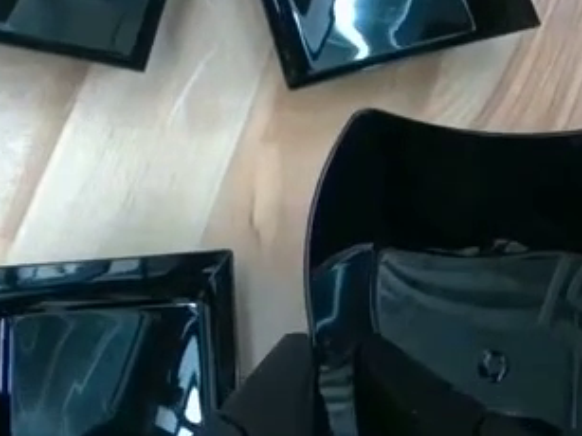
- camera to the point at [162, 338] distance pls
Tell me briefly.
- Somewhere near 13.8 cm.
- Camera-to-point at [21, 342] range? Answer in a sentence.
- I'd estimate 13.8 cm.
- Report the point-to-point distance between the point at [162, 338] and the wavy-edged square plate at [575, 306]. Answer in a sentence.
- It's about 9.3 cm.
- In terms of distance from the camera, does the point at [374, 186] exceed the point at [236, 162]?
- No
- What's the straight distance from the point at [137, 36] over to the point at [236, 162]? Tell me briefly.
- Estimated: 3.8 cm.
